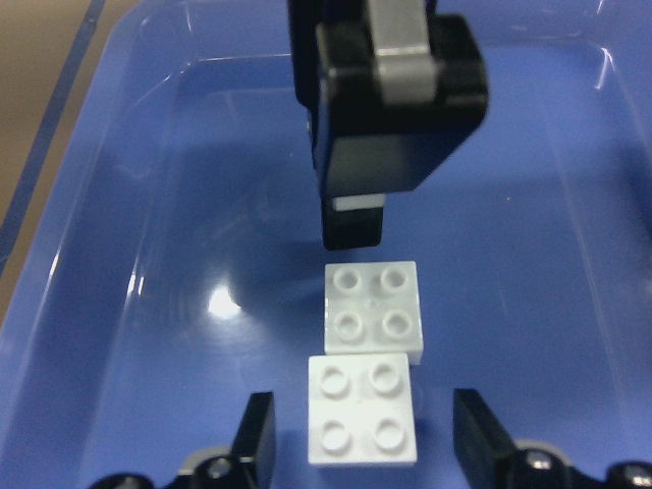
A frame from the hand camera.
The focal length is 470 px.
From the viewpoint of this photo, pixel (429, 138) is 8 cm away.
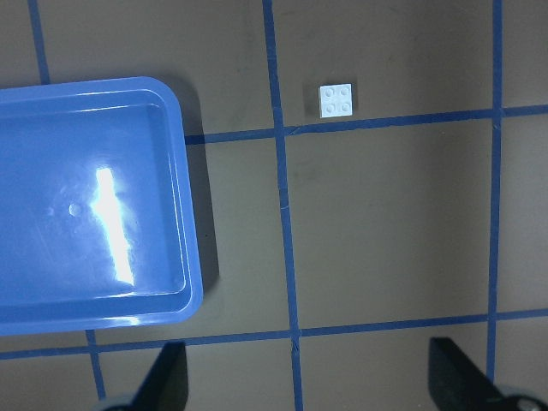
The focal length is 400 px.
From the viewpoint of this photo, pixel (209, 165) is 44 cm away.
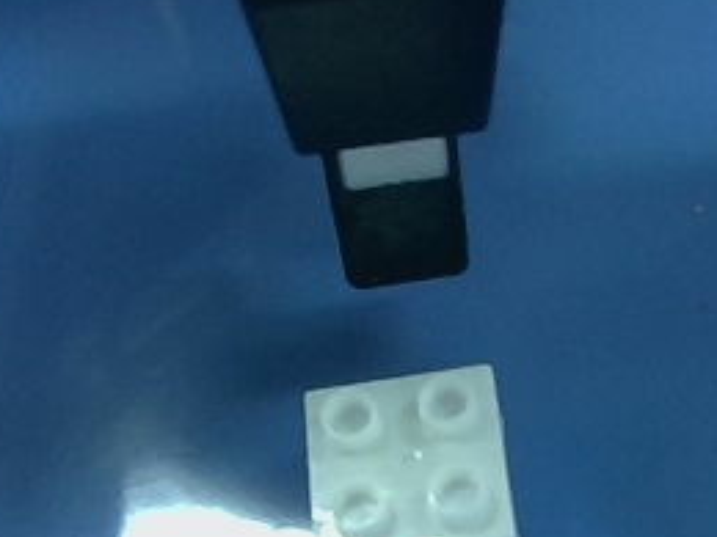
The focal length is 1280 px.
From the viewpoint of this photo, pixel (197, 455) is 24 cm away.
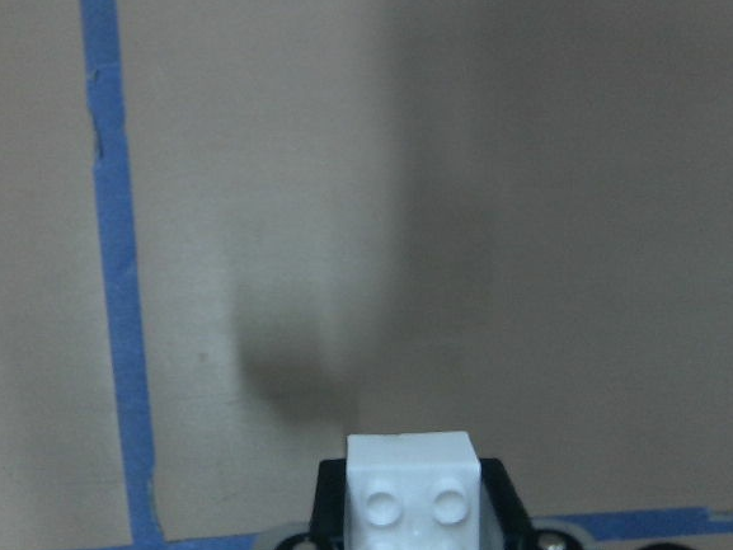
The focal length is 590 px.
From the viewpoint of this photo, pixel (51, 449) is 18 cm away.
